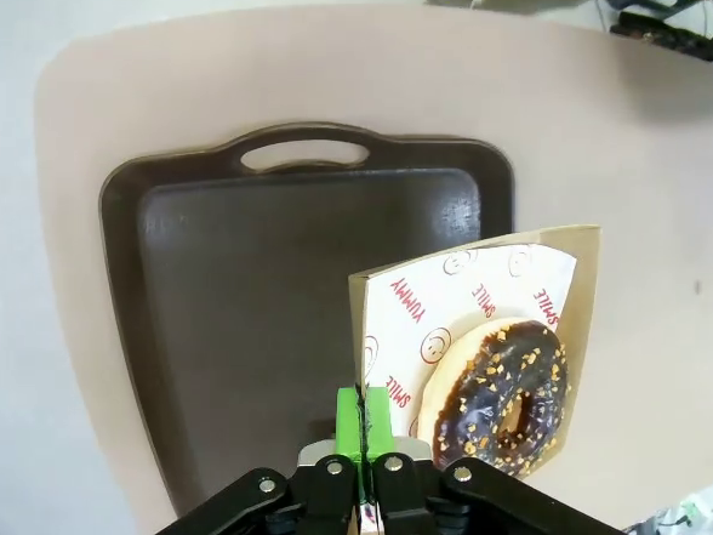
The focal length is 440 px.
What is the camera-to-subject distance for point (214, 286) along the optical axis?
1.014 feet

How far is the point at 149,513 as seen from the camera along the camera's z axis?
0.353 metres

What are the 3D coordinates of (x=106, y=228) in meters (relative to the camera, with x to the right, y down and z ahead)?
(-0.172, -0.028, 0.268)

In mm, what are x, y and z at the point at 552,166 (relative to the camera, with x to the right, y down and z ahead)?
(154, -80, 318)

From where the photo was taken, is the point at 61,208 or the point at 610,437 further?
the point at 610,437

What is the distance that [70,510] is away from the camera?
350 mm

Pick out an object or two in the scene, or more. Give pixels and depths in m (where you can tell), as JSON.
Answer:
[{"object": "cardboard box", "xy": [473, 300], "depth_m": 0.163}, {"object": "brown tray", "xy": [256, 297], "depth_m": 0.314}, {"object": "dark chocolate donut", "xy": [506, 393]}]

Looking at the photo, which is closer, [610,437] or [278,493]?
[278,493]

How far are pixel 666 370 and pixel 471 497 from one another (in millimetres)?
428

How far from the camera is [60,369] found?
1.036 ft

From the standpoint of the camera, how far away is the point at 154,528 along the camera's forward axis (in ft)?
1.174

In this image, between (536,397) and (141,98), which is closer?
(536,397)

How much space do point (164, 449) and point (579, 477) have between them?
0.420 meters

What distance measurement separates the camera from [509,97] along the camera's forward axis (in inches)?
11.95

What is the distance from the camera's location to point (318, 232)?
0.308 metres

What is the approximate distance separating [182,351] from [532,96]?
0.335 metres

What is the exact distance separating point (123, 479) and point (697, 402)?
645mm

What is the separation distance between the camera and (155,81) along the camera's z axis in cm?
27.5
